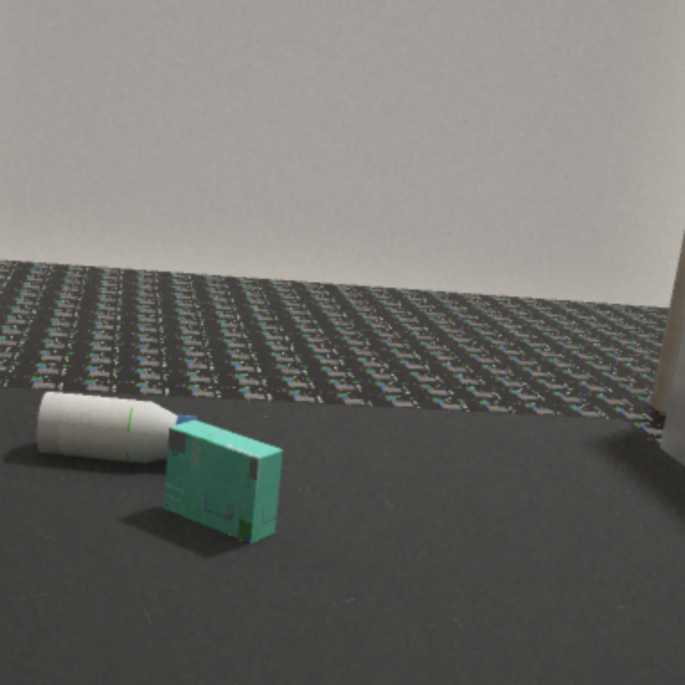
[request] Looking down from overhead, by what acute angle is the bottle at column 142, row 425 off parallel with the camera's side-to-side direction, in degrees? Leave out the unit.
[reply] 1
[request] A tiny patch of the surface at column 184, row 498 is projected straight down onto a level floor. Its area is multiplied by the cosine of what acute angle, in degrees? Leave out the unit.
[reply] 90
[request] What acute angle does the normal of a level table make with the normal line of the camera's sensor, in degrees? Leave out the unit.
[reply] 77
